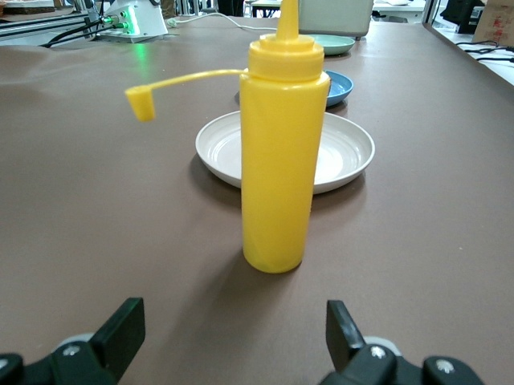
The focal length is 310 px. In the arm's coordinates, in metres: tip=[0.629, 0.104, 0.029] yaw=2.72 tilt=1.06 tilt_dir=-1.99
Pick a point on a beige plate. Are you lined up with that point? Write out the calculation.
Beige plate: at (353, 152)
Where the gripper would land if lowered vertically: (241, 342)
Offset right in the picture ~ 0.122 m
Offset up in the picture ~ 0.219 m
Picture right, in the arm's axes = (cos(yaw), sin(yaw)) = (cos(2.72), sin(2.72)) = (-0.912, 0.409)
Picture up, in the arm's axes = (-sin(yaw), cos(yaw)) = (-0.409, -0.912)
Move = offset right * picture right + offset up * picture up = 0.122 * (-0.912, 0.409) + 0.219 * (-0.409, -0.912) = (-0.201, -0.150) m
New position = tip + move = (0.629, 0.104) + (-0.201, -0.150) = (0.428, -0.046) m
Length of the move = sqrt((-0.201)**2 + (-0.150)**2) = 0.251 m
Lined up (within 0.02 m)? 0.251 >= 0.02, so no
